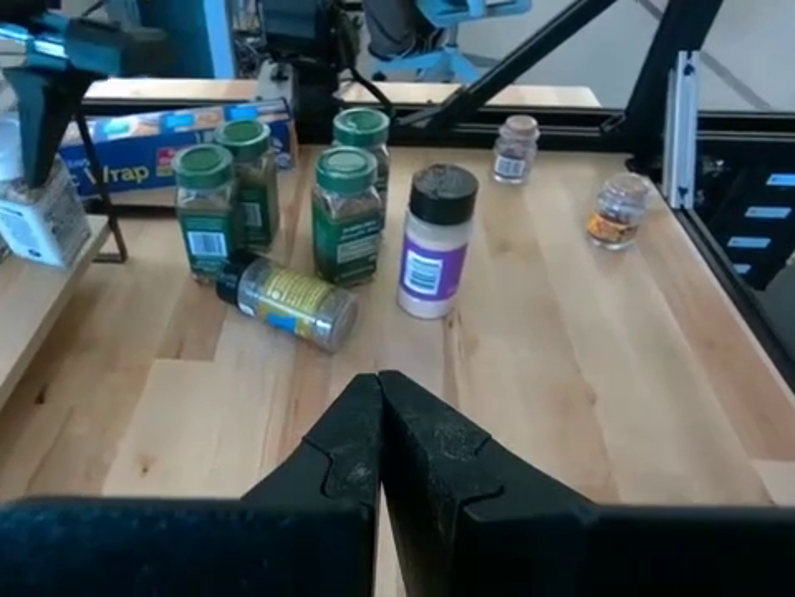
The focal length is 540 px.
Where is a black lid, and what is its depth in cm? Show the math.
Location: (443, 183)
Edges: (411, 189), (474, 199)
Apparent size = sqrt((474 - 411)^2 + (199 - 189)^2) = 64 px
Real size ≈ 4.2 cm
Depth = focal length * real size / apparent size = 540 * 4.2 / 64 = 35.4 cm
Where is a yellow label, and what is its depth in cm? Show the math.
Location: (295, 292)
Edges: (262, 288), (317, 311)
Apparent size = sqrt((317 - 262)^2 + (311 - 288)^2) = 60 px
Real size ≈ 4.5 cm
Depth = focal length * real size / apparent size = 540 * 4.5 / 60 = 40.5 cm
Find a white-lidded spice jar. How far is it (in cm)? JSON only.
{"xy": [38, 214], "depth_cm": 34.8}
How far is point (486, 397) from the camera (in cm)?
36.8
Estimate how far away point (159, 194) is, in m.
0.552
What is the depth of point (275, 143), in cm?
56.1
